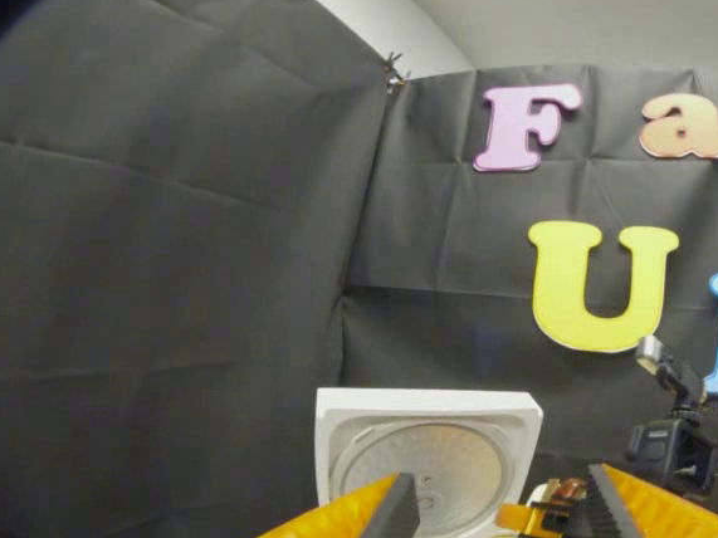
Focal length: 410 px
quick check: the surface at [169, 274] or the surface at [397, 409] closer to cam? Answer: The surface at [397, 409]
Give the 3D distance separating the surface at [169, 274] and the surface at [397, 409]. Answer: 58.6 cm
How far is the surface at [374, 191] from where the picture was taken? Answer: 118.8 cm
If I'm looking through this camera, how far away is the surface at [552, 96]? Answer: 97.3 cm
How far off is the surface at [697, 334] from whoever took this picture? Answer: 60.5 cm
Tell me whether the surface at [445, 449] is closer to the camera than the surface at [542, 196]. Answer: Yep
